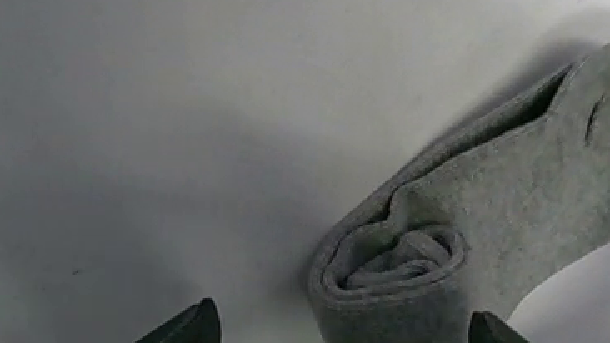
The left-right offset of the grey sock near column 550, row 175 with respect to the end effector is 59 millimetres right.
The forward distance from the fingertips along the tool axis to the grey sock is 60 millimetres.
